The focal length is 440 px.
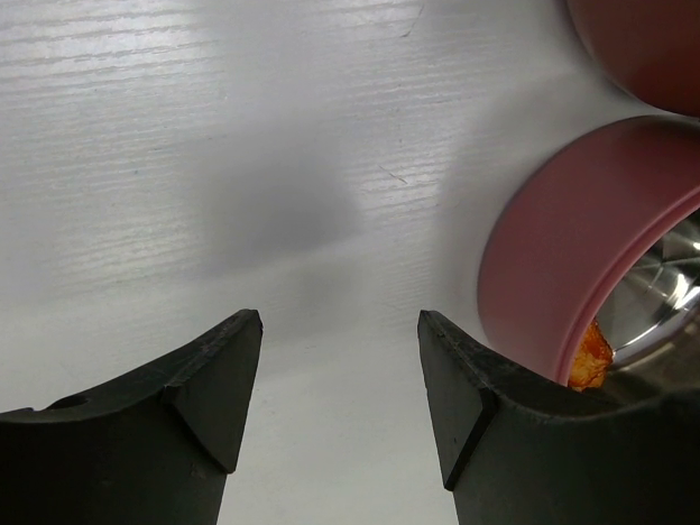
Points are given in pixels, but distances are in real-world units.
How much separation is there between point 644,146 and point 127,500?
19.2cm

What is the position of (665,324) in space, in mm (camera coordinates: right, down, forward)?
(171, 34, 233)

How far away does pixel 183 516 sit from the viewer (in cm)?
8.4

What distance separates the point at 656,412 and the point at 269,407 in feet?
0.668

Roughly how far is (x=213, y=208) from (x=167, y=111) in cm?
3.7

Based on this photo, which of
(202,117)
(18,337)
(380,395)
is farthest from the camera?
(380,395)

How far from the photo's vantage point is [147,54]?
14.4cm

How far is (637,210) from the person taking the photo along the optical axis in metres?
0.142

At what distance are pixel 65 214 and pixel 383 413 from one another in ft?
0.575

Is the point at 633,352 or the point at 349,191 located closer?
the point at 349,191

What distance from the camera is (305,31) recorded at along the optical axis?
15.0 cm

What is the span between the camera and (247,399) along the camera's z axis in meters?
0.131

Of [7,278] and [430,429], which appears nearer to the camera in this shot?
[7,278]

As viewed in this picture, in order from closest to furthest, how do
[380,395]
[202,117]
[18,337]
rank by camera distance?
[202,117] → [18,337] → [380,395]

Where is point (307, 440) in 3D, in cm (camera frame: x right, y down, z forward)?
(-2.3, 9.6, 23.5)

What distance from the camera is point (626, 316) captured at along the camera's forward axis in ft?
0.747

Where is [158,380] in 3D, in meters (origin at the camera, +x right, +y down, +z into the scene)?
(-0.038, 0.023, 0.086)

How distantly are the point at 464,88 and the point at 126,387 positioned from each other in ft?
0.501

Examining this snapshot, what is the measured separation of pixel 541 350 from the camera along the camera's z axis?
16.5 centimetres

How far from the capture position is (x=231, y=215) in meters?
0.173

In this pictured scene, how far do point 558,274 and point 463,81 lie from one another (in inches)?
3.19

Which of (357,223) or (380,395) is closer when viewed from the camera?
(357,223)

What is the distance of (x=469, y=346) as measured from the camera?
0.347ft
